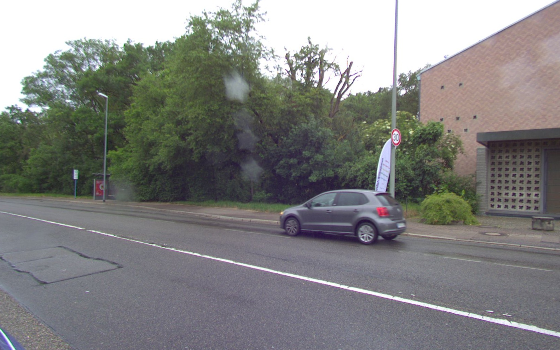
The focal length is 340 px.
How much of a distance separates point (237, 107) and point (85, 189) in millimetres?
34312

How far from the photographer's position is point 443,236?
10.6 m

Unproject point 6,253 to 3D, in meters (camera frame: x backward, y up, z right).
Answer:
(-7.44, -1.66, -5.94)

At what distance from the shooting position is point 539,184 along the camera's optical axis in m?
16.1

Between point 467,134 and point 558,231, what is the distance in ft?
38.5

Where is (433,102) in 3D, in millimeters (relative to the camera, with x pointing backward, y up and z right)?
(-22611, 4666, 10208)

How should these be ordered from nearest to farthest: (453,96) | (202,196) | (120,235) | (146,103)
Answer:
(120,235), (453,96), (202,196), (146,103)

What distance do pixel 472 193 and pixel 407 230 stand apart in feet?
35.2

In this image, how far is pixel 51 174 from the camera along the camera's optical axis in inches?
1857

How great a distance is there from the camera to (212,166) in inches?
1015

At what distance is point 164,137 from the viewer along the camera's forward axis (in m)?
26.5

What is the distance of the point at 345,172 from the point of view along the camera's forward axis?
1898cm

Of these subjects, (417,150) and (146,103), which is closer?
(417,150)

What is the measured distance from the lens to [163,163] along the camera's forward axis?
29016 millimetres

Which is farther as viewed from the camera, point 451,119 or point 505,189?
point 451,119

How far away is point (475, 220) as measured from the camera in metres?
12.7

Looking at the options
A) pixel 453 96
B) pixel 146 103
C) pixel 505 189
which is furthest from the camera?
pixel 146 103

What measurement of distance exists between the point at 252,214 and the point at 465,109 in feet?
48.5

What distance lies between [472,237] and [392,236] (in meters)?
3.51

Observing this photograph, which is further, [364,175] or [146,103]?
[146,103]

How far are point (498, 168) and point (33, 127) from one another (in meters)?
63.6

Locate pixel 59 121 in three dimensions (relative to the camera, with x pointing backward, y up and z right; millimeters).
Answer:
(-42226, 6408, -27175)

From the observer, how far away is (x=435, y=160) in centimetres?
1715
